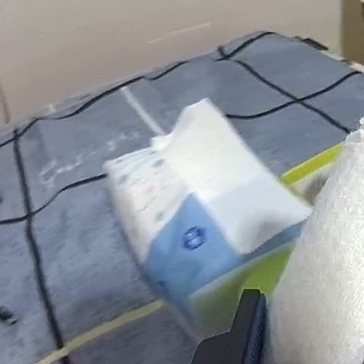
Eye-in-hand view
Depth reading at the blue-and-white tissue pack seen at [208, 198] in inches? Just the number.

9.5

Hey, which is nearer the camera, point [70, 19] or the rolled white towel seen at [351, 274]?

rolled white towel seen at [351, 274]

How far are the blue-and-white tissue pack seen at [208, 198] and the rolled white towel seen at [351, 274] from each other in inches? Just the number.

6.1

Which object has the greater depth, point [288, 234] or point [362, 284]?

point [288, 234]

Out of point [307, 358] and point [251, 181], which one is the farther away?

point [251, 181]

